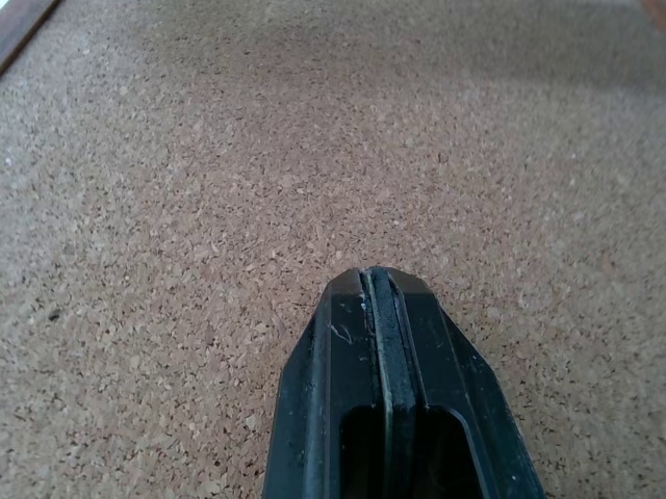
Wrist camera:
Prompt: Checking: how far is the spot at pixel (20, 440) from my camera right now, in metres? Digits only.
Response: 0.087

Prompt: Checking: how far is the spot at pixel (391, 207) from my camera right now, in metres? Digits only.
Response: 0.123

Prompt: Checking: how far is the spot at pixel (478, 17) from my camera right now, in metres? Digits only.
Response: 0.180

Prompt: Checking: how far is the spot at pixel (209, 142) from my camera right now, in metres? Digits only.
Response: 0.135

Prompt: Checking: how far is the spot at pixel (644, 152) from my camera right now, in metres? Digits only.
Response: 0.139

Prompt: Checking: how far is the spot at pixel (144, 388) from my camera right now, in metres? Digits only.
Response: 0.094

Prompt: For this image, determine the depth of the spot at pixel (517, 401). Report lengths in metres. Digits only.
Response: 0.094

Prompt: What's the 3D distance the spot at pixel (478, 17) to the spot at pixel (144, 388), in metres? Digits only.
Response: 0.194

